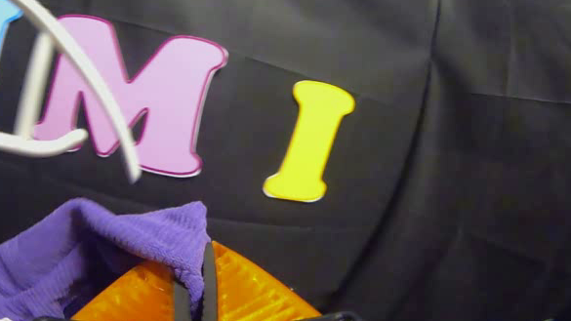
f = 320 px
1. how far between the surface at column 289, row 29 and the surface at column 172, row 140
The vector from the surface at column 289, row 29 to the surface at column 172, row 140 has a length of 35.0 centimeters.
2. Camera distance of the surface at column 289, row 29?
From the viewpoint of this photo, the surface at column 289, row 29 is 59.4 centimeters away.
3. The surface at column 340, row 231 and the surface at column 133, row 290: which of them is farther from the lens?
Of the surface at column 340, row 231 and the surface at column 133, row 290, the one with the larger depth is the surface at column 340, row 231.
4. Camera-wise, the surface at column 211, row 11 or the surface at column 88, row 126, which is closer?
Measured from the camera, the closer of the surface at column 211, row 11 and the surface at column 88, row 126 is the surface at column 88, row 126.
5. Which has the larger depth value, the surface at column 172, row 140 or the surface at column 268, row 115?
Depth comparison of the surface at column 172, row 140 and the surface at column 268, row 115: the farther is the surface at column 268, row 115.
